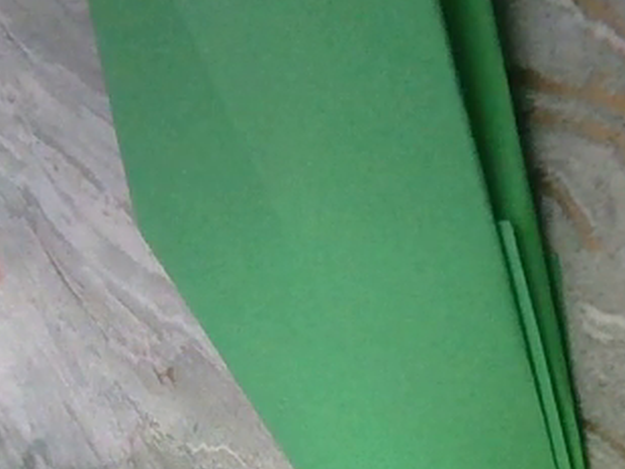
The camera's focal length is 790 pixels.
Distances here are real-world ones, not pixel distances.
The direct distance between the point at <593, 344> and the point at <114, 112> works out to 0.10m.
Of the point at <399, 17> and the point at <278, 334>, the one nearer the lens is the point at <399, 17>.
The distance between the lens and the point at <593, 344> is 0.07m.
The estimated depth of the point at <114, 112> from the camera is 0.15m.
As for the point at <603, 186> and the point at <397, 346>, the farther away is the point at <397, 346>.
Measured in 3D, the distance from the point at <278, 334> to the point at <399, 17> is 0.05m.
